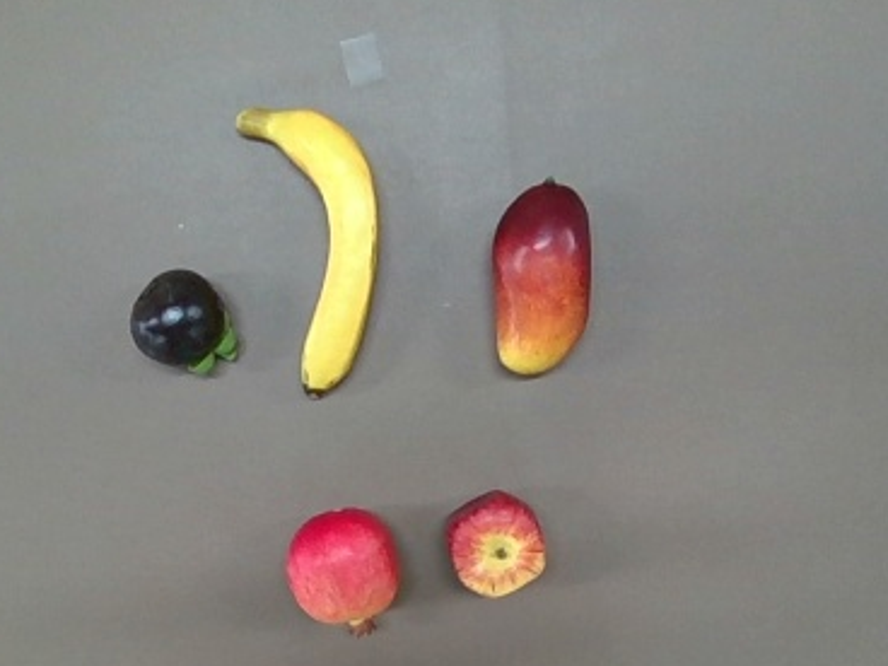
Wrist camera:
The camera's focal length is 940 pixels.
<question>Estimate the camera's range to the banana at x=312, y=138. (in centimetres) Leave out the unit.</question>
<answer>59.8</answer>
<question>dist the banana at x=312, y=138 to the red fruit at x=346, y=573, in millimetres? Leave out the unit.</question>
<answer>280</answer>
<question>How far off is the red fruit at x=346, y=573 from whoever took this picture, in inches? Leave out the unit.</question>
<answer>23.8</answer>
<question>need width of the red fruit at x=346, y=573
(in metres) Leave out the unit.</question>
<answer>0.073</answer>
